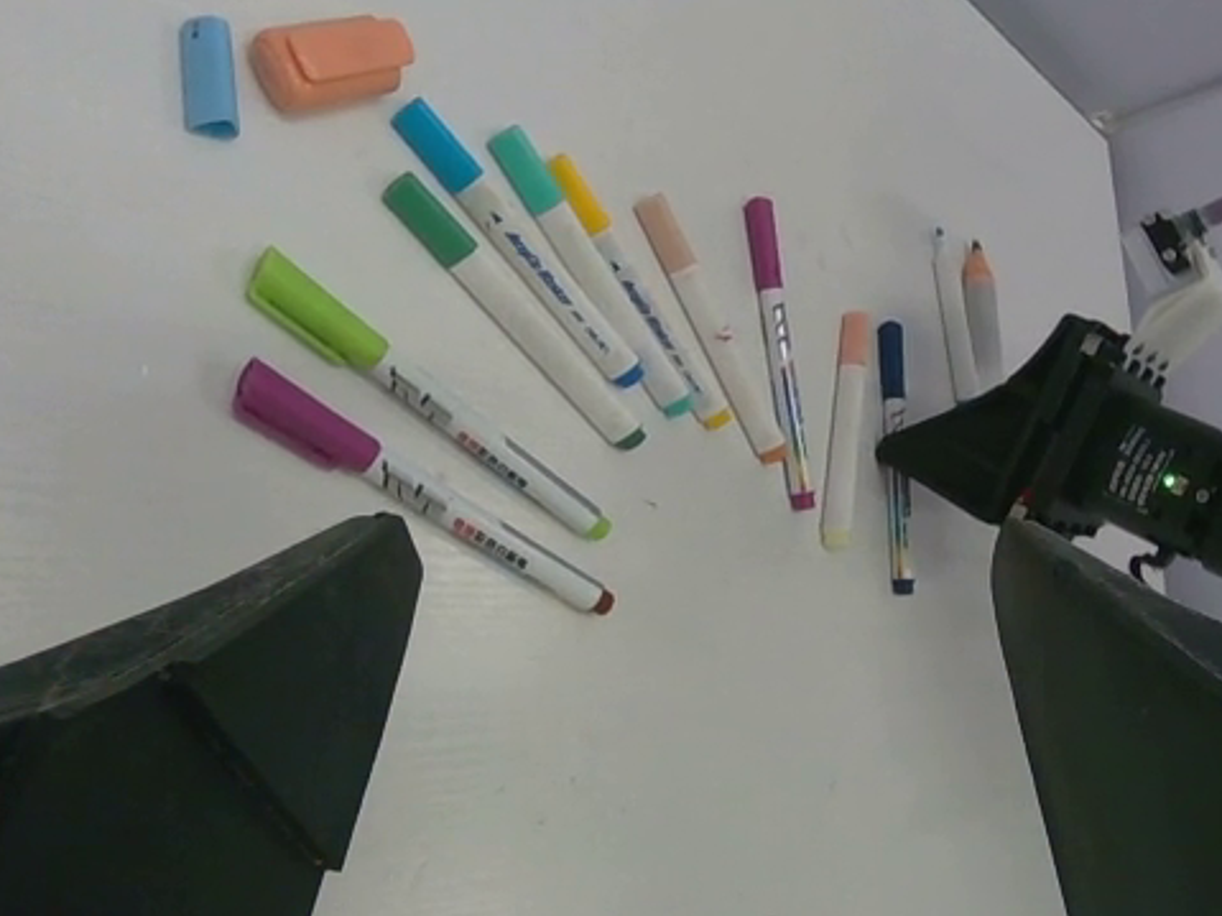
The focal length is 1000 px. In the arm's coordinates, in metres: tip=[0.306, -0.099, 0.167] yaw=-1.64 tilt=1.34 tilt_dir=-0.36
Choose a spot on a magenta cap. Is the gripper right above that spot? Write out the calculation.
Magenta cap: at (269, 401)
Where the gripper would land: (223, 613)
Error right in the image ≈ -0.002 m
Error up in the image ≈ 0.054 m
Image right, in the arm's axes = (cos(yaw), sin(yaw)) = (cos(-1.64), sin(-1.64)) = (-0.069, -0.998)
Image up, in the arm's axes = (-sin(yaw), cos(yaw)) = (0.998, -0.069)
Move = error right × image right + error up × image up = -0.002 × (-0.069, -0.998) + 0.054 × (0.998, -0.069) = (0.054, -0.002) m
Goal = tip + move = (0.306, -0.099) + (0.054, -0.002) = (0.360, -0.101) m
Distance to move = √(0.054² + (-0.002)²) = 0.054 m
Lined up (within 0.02 m)? 0.054 ≥ 0.02, so no
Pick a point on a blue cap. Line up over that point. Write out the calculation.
Blue cap: at (417, 121)
Where the gripper would land: (223, 613)
Error right in the image ≈ 0.030 m
Error up in the image ≈ 0.156 m
Image right, in the arm's axes = (cos(yaw), sin(yaw)) = (cos(-1.64), sin(-1.64)) = (-0.069, -0.998)
Image up, in the arm's axes = (-sin(yaw), cos(yaw)) = (0.998, -0.069)
Move = error right × image right + error up × image up = 0.030 × (-0.069, -0.998) + 0.156 × (0.998, -0.069) = (0.154, -0.041) m
Goal = tip + move = (0.306, -0.099) + (0.154, -0.041) = (0.460, -0.140) m
Distance to move = √(0.154² + (-0.041)²) = 0.159 m
Lined up before moving (within 0.02 m)? 0.159 ≥ 0.02, so no
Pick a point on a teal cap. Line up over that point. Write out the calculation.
Teal cap: at (511, 149)
Where the gripper would land: (223, 613)
Error right in the image ≈ 0.067 m
Error up in the image ≈ 0.164 m
Image right, in the arm's axes = (cos(yaw), sin(yaw)) = (cos(-1.64), sin(-1.64)) = (-0.069, -0.998)
Image up, in the arm's axes = (-sin(yaw), cos(yaw)) = (0.998, -0.069)
Move = error right × image right + error up × image up = 0.067 × (-0.069, -0.998) + 0.164 × (0.998, -0.069) = (0.159, -0.078) m
Goal = tip + move = (0.306, -0.099) + (0.159, -0.078) = (0.465, -0.177) m
Distance to move = √(0.159² + (-0.078)²) = 0.177 m
Lined up before moving (within 0.02 m)? 0.177 ≥ 0.02, so no
